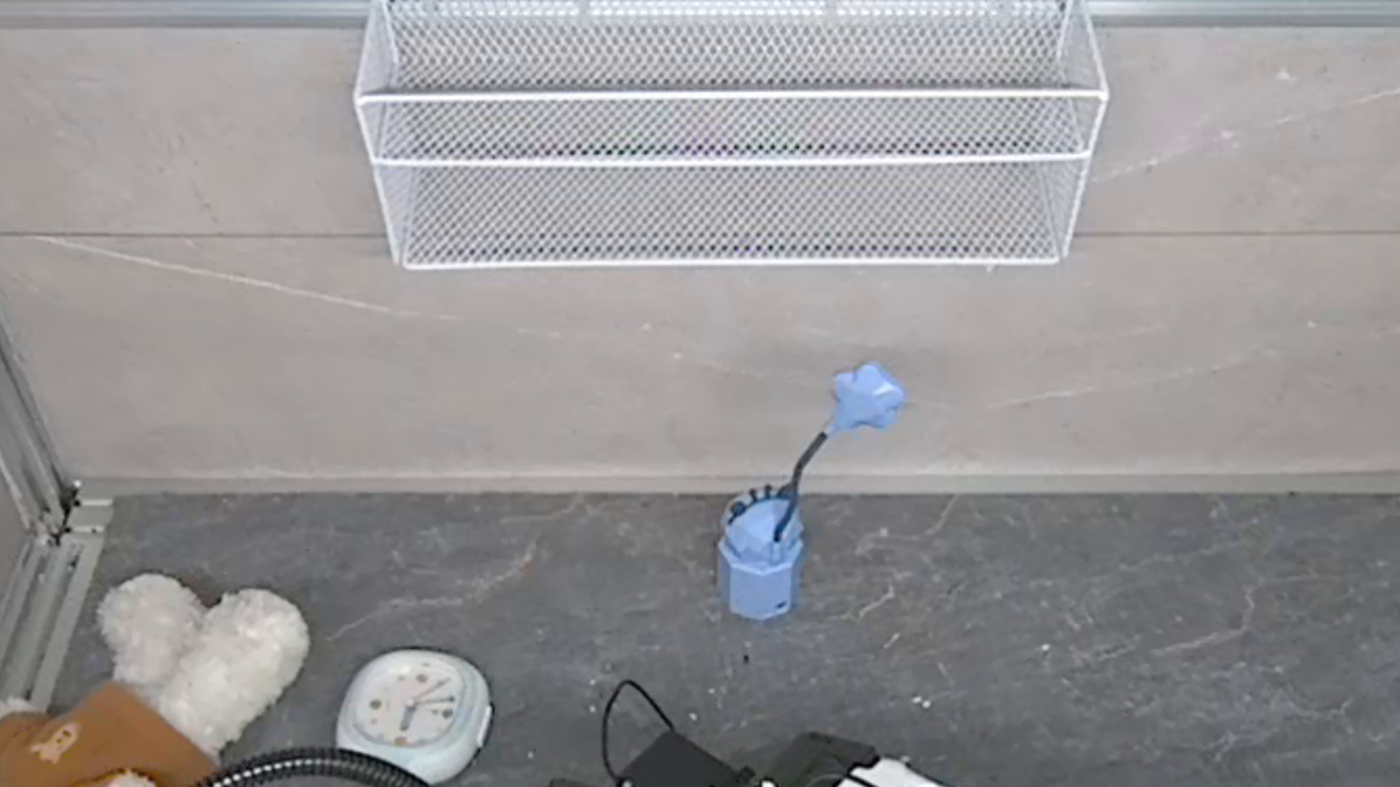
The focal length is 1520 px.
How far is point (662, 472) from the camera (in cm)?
126.9
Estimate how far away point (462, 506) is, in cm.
122.4
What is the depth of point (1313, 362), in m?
1.18
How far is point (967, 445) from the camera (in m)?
1.25
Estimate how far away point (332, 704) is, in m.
1.09
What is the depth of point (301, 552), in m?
1.20
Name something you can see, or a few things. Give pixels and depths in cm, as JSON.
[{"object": "blue cup holder", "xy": [762, 552], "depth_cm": 109.4}, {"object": "white plush bear toy", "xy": [199, 673], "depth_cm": 97.9}, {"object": "white wire mesh basket", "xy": [937, 147], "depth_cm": 89.9}]
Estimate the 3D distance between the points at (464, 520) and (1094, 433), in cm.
51.5
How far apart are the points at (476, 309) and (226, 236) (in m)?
0.19
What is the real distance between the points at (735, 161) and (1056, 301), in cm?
33.6
